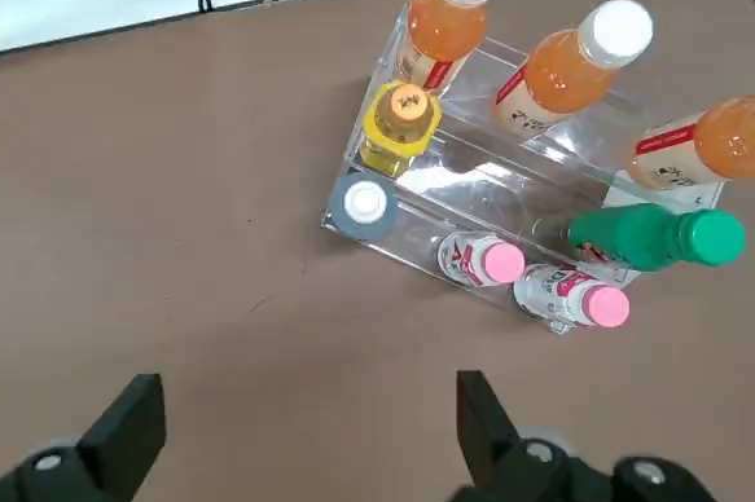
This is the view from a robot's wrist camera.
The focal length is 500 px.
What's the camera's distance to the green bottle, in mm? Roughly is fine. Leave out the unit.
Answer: 452
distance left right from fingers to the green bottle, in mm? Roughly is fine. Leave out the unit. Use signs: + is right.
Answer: 282
